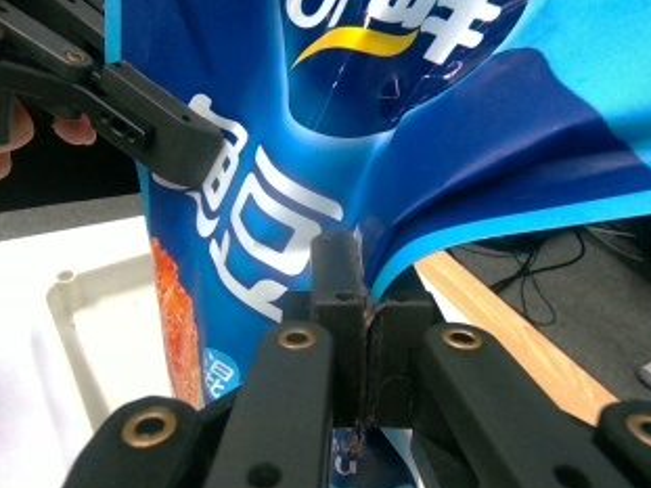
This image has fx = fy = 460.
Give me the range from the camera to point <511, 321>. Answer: 49.7 cm
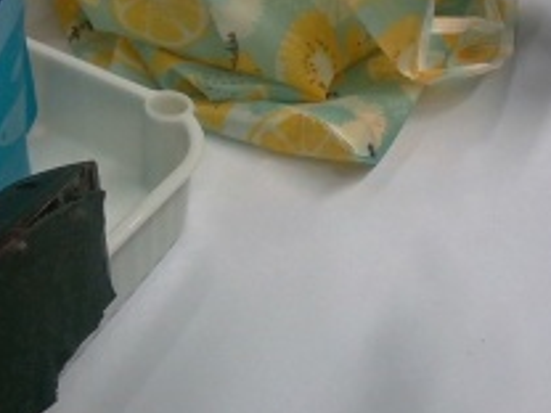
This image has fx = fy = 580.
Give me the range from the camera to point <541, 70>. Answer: 32.7 cm
